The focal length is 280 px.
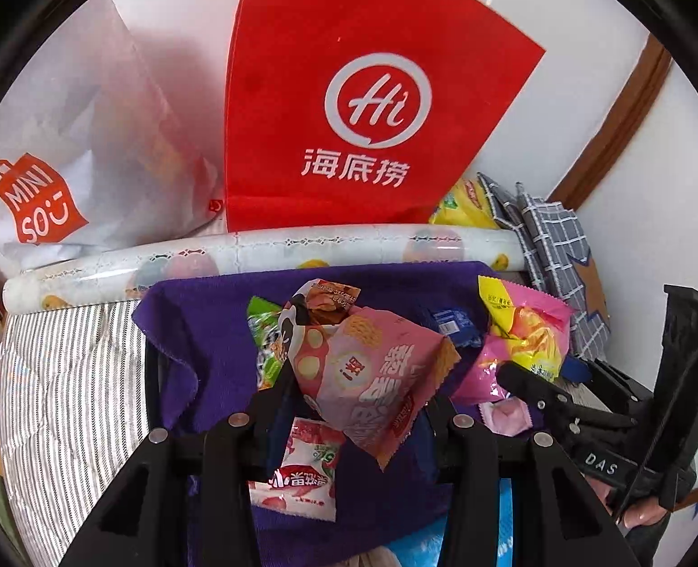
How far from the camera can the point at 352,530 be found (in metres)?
0.13

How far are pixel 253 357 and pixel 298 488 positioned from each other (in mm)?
101

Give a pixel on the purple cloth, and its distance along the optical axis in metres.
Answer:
(221, 333), 0.196 metres

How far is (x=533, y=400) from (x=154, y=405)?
23.3 cm

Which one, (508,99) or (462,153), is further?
(462,153)

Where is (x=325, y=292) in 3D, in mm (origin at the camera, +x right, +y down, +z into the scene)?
(-10, 4, 123)

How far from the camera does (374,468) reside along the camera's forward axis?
0.17m

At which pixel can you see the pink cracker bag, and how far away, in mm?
(369, 365), 88 mm

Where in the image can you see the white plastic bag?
(76, 148)

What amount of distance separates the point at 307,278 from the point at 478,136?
202 millimetres

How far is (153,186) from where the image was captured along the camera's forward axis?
16.8cm

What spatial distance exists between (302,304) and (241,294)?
106mm

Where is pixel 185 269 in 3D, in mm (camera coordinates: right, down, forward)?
(-121, -11, 180)

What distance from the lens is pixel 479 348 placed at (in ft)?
0.83

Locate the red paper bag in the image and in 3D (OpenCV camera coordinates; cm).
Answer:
(369, 117), at (1.5, -12.8, 18.6)

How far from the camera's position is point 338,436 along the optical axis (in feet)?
0.51

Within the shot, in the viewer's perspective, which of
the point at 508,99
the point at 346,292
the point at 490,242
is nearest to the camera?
the point at 346,292

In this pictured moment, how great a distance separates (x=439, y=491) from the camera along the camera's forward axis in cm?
16.2

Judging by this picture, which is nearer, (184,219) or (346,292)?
(346,292)

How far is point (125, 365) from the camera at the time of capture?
0.529ft

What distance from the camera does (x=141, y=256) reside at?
0.553 ft
